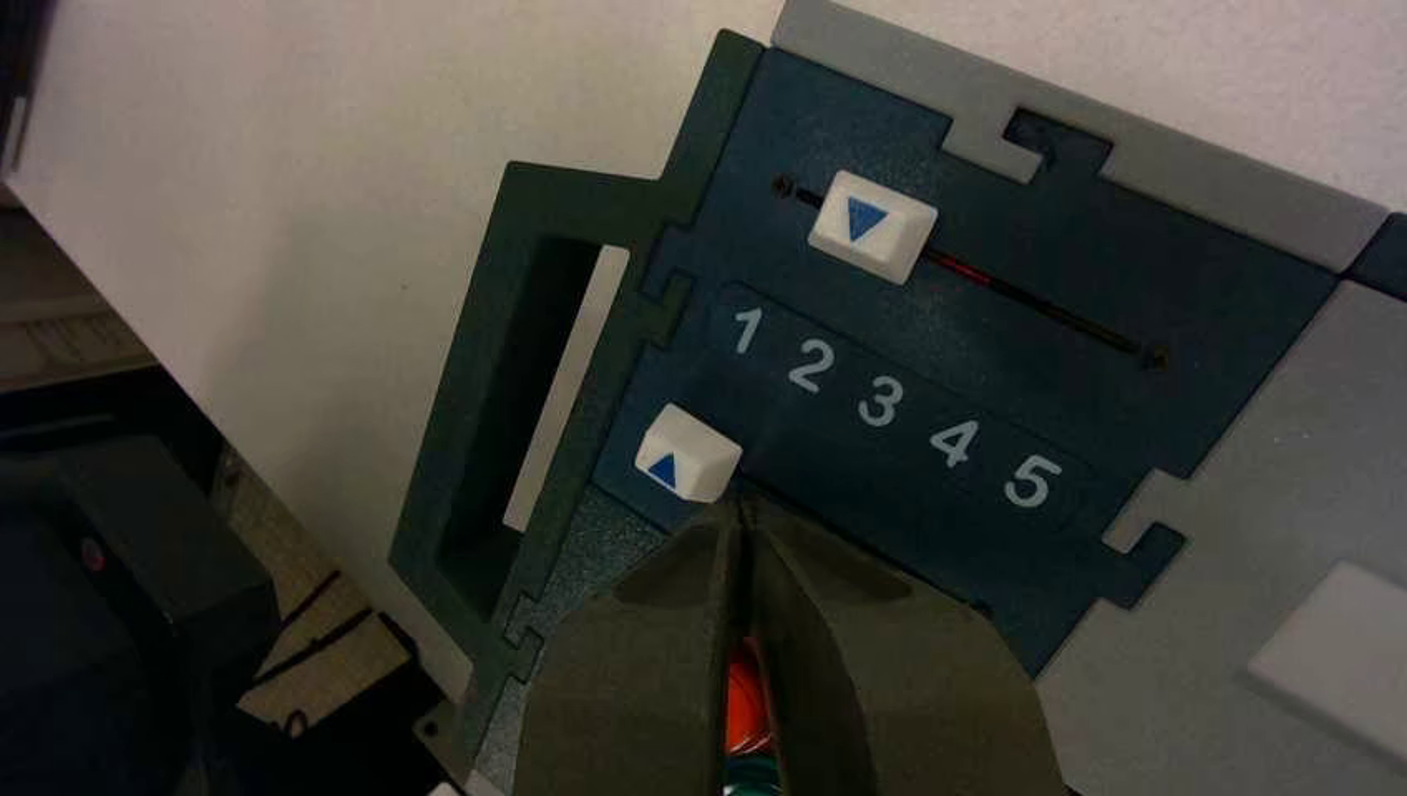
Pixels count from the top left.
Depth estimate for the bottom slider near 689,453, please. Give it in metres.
0.140 m

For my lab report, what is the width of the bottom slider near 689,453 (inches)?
0.8 in

